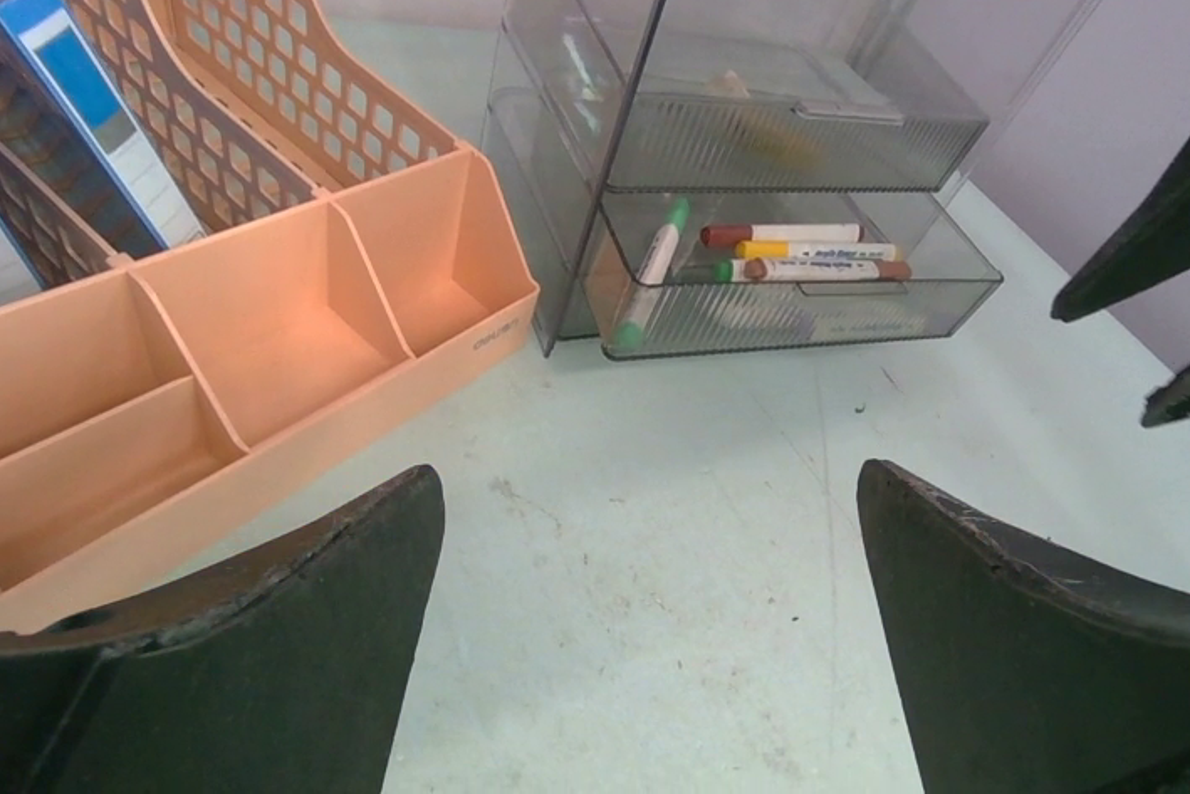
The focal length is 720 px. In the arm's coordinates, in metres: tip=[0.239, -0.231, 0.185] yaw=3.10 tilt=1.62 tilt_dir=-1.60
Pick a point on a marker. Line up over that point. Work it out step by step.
Marker: at (801, 232)
Going straight down, the gripper lands at: (499, 741)
Gap right in the image ≈ 0.127 m
Gap up in the image ≈ 0.275 m
Image right, in the arm's axes = (cos(yaw), sin(yaw)) = (cos(3.10), sin(3.10)) = (-0.999, 0.042)
Image up, in the arm's axes = (-sin(yaw), cos(yaw)) = (-0.042, -0.999)
Move = gap right × image right + gap up × image up = 0.127 × (-0.999, 0.042) + 0.275 × (-0.042, -0.999) = (-0.138, -0.269) m
Target = tip + move = (0.239, -0.231) + (-0.138, -0.269) = (0.101, -0.500) m
Distance to move = √((-0.138)² + (-0.269)²) = 0.302 m
Already lined up (within 0.02 m)? 0.302 ≥ 0.02, so no
